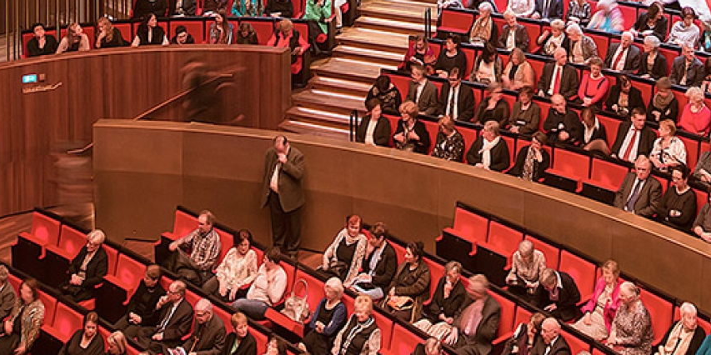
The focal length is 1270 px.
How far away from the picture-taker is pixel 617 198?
25.4 feet

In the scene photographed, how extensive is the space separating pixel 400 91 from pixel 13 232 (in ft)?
9.89

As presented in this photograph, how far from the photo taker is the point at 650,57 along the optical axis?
30.3 ft

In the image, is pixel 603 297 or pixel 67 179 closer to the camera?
pixel 603 297

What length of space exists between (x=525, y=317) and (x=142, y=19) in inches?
206

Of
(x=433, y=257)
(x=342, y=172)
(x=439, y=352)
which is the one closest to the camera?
(x=439, y=352)

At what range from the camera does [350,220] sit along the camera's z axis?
776 centimetres

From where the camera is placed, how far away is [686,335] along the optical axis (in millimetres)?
6229

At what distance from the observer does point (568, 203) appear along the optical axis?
25.1ft

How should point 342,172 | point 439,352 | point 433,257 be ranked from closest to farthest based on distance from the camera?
point 439,352
point 433,257
point 342,172

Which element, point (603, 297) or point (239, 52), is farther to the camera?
point (239, 52)

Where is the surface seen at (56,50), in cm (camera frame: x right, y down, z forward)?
(-238, -101, 1022)

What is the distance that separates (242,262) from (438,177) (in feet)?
4.78

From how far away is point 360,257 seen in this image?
7.73 m

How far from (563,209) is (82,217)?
3.55 meters

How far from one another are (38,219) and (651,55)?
4.49 metres

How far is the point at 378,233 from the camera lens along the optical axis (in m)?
7.58

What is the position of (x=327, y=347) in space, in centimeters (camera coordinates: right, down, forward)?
(-15, 93, 693)

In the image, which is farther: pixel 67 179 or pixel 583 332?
pixel 67 179

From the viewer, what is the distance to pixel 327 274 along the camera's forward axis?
7592mm

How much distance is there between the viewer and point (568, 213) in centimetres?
767

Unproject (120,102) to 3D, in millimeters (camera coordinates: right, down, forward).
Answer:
(-1789, -575, 9769)

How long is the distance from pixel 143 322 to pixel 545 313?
236cm
